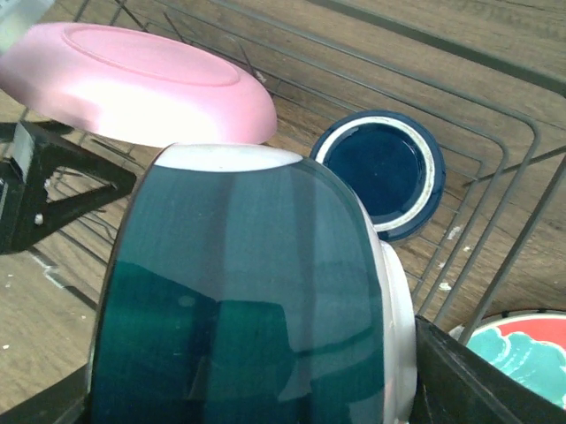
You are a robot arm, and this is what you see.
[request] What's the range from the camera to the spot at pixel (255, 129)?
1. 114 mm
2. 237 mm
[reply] 2. 237 mm
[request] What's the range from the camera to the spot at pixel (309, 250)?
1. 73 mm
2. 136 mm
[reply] 1. 73 mm
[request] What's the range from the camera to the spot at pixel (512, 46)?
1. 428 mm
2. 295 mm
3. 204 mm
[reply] 2. 295 mm
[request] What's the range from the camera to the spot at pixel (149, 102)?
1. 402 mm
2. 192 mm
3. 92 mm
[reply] 2. 192 mm
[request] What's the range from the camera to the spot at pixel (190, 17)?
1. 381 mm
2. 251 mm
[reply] 1. 381 mm
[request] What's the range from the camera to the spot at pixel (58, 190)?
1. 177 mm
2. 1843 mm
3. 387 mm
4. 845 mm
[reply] 3. 387 mm
